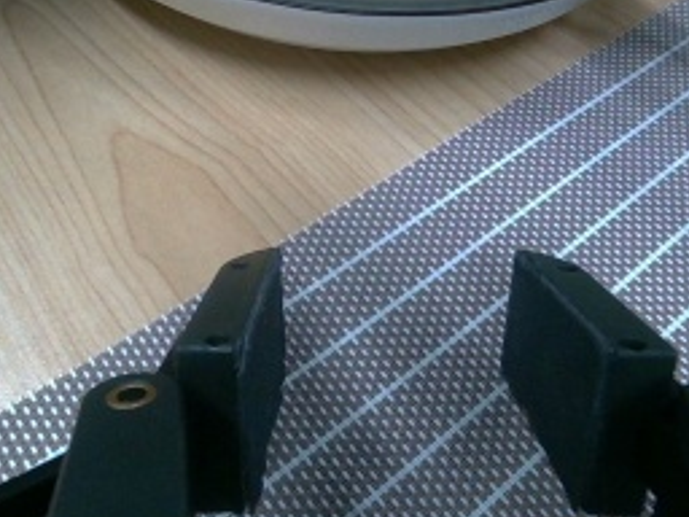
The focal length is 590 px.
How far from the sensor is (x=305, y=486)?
0.099m

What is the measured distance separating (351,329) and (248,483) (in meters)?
0.048

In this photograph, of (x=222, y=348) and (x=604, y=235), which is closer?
(x=222, y=348)

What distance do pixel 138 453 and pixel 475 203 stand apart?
96 mm

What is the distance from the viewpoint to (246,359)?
0.069 meters

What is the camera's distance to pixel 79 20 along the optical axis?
0.155 m

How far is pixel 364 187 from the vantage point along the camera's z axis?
0.132 m

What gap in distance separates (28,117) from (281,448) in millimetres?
98

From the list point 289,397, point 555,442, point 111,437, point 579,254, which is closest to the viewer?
point 111,437

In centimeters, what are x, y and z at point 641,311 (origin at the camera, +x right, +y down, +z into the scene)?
(6.1, 1.1, 12.1)

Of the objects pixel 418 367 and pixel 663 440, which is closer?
pixel 663 440

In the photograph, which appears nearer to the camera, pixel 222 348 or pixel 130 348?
pixel 222 348

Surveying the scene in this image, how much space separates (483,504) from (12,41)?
155 millimetres

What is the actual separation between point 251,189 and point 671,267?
9.3 centimetres

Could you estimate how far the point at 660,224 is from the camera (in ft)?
0.434

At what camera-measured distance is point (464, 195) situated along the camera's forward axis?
13.3 centimetres

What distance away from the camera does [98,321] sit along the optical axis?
0.112 meters

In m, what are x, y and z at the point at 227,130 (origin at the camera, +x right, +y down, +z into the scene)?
(-0.028, -0.030, 0.138)

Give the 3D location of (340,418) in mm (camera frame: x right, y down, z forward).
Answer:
(-1, 29, 105)

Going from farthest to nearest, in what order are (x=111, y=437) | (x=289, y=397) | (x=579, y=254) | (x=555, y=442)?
(x=579, y=254)
(x=289, y=397)
(x=555, y=442)
(x=111, y=437)

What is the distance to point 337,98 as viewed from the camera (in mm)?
146

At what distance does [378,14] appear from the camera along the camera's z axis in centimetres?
11.6

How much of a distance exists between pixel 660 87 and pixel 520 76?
38mm
